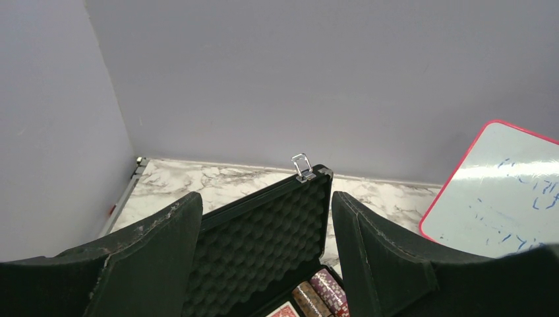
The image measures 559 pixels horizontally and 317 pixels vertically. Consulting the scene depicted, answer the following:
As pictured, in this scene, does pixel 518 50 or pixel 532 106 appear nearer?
pixel 518 50

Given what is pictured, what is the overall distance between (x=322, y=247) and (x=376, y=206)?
243 millimetres

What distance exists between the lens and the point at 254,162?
2.529 feet

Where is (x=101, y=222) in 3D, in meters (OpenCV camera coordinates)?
(-0.396, 0.133, 0.619)

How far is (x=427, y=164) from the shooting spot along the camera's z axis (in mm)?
761

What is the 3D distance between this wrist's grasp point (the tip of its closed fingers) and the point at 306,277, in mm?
418

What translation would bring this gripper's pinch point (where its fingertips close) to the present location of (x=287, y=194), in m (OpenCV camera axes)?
(0.015, 0.029, 0.270)

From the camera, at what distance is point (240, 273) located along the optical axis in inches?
17.14

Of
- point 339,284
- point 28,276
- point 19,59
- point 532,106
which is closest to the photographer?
point 28,276

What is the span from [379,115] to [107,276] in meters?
0.670

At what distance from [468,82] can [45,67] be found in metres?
0.784

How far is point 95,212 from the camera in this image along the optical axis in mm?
599

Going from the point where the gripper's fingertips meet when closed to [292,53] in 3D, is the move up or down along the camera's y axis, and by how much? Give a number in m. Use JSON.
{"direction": "up", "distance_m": 0.237}

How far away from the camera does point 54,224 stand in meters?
0.482

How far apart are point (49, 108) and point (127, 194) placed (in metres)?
0.278

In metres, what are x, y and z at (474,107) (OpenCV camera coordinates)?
(0.438, -0.123, 0.645)

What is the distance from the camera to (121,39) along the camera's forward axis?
0.562 metres

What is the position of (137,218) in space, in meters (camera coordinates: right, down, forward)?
(-0.312, 0.121, 0.612)

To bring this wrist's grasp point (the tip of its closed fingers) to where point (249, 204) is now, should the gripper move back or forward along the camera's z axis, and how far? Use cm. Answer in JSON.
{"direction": "forward", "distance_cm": 22.8}

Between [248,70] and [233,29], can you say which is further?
[248,70]

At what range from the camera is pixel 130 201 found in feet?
2.103

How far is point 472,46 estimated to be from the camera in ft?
1.822

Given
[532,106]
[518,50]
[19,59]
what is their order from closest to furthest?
1. [19,59]
2. [518,50]
3. [532,106]

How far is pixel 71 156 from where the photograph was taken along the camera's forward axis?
1.681 ft

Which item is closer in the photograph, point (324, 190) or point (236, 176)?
point (324, 190)

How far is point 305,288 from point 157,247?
452 millimetres

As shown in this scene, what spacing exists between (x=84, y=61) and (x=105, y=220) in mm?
337
